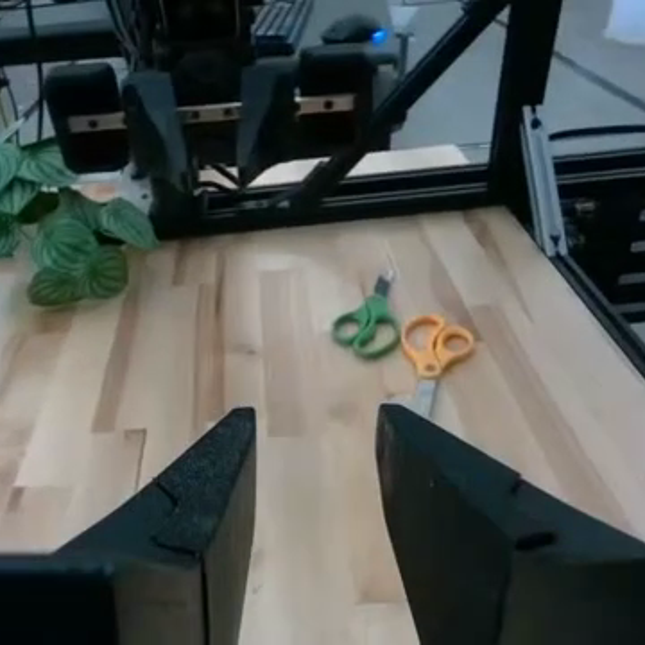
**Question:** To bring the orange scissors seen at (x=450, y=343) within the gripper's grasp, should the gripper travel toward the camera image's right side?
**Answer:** yes

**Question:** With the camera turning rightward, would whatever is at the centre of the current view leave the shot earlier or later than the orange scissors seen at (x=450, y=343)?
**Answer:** earlier

